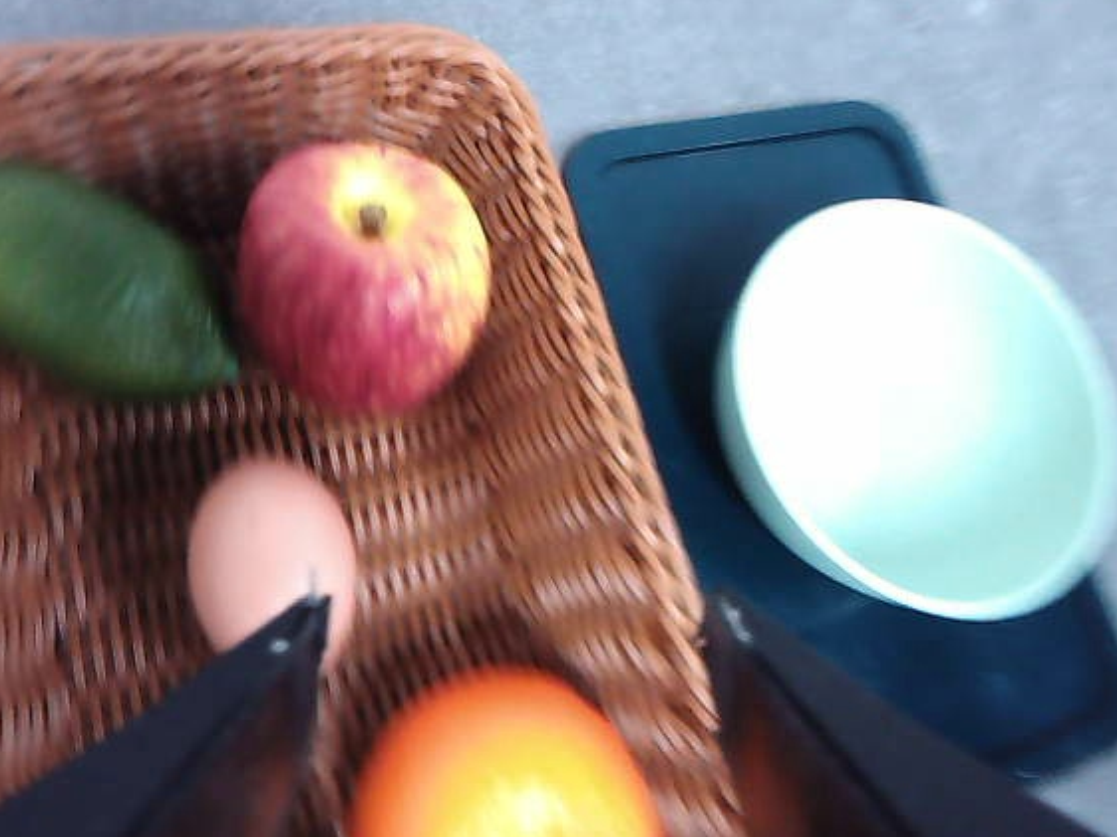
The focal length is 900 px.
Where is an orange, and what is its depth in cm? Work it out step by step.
Position in the image: (501, 778)
Endpoints: (362, 773), (638, 773)
Size in the image = 638 - 362 = 276 px
Actual size ~ 7.0 cm
Distance = focal length * actual size / size in the image = 900 * 7.0 / 276 = 22.8 cm
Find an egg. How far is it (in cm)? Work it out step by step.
Position in the image: (271, 541)
Endpoints: (190, 554), (354, 566)
Size in the image = sqrt((354 - 190)**2 + (566 - 554)**2) = 164 px
Actual size ~ 4.3 cm
Distance = focal length * actual size / size in the image = 900 * 4.3 / 164 = 23.6 cm
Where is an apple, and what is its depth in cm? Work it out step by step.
Position in the image: (364, 253)
Endpoints: (364, 144), (364, 412)
Size in the image = 412 - 144 = 268 px
Actual size ~ 7.5 cm
Distance = focal length * actual size / size in the image = 900 * 7.5 / 268 = 25.2 cm
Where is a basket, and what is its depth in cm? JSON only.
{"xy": [28, 502], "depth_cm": 25.5}
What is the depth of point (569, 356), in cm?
26.6
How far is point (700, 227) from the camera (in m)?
0.357
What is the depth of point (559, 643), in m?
0.276
